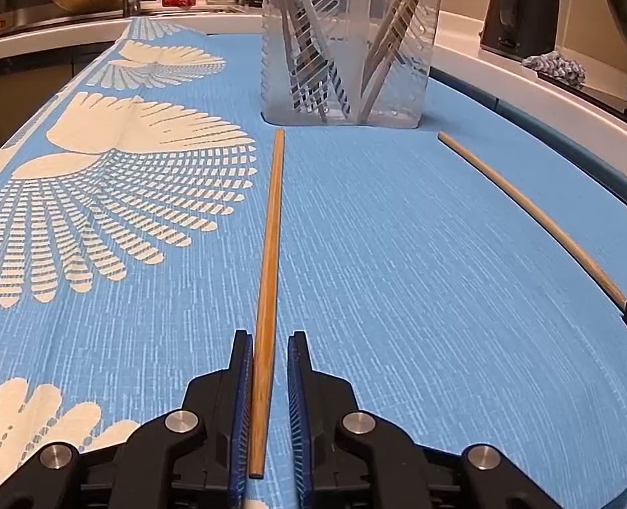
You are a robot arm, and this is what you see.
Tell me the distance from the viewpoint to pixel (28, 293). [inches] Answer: Roughly 5.1in.
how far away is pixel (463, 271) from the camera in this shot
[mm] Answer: The camera is 178mm from pixel (463, 271).
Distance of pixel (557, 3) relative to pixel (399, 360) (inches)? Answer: 31.7in or so.
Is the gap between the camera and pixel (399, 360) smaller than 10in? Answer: Yes
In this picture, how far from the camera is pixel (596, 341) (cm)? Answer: Somewhere near 14.7cm.
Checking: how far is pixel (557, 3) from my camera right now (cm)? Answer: Pixel (557, 3) sits about 56.8cm away.
